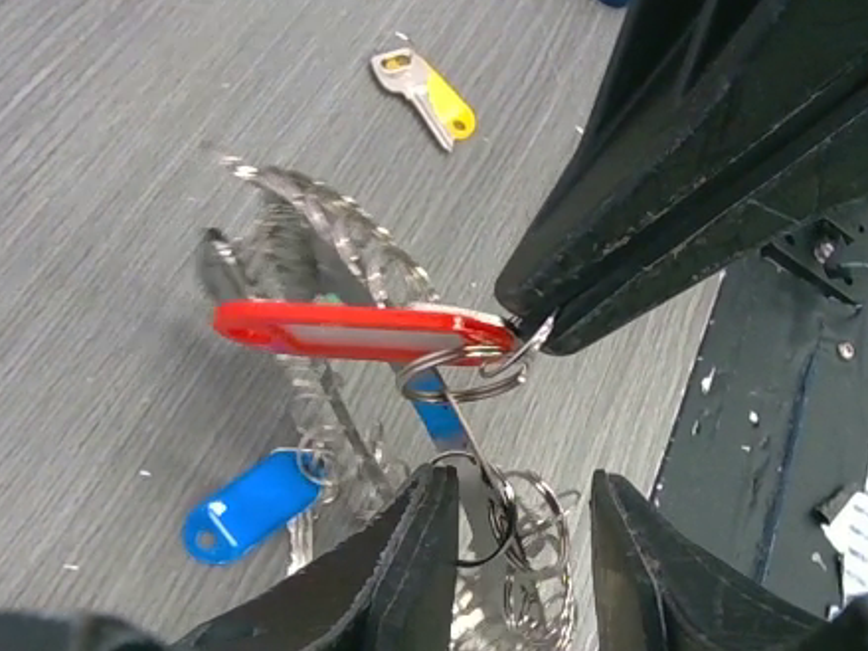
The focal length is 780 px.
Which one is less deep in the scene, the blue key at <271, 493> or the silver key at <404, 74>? The blue key.
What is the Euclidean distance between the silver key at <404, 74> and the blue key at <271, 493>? 19.8 cm.
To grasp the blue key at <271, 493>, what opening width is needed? 2.1 cm.
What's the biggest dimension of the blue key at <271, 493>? 4.2 cm.
